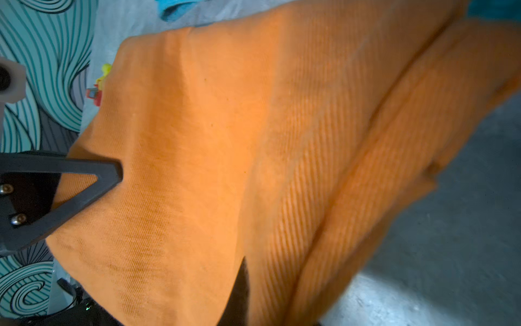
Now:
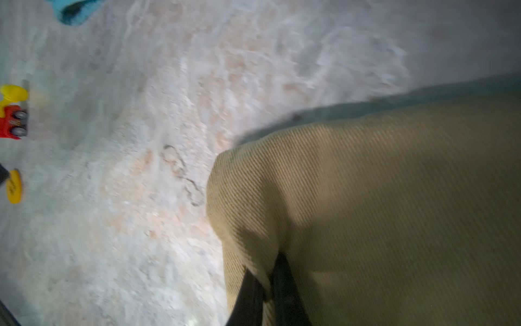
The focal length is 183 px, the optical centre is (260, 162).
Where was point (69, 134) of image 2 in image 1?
hidden
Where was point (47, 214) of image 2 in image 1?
hidden
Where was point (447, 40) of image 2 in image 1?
out of view
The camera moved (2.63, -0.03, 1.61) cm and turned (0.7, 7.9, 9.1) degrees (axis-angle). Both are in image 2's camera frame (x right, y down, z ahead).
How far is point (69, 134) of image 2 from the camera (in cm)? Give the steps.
Match in image 1: hidden, so can't triangulate
Depth ≈ 22.6 cm
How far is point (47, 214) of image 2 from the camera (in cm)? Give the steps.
Match in image 1: hidden, so can't triangulate
Depth ≈ 24.9 cm
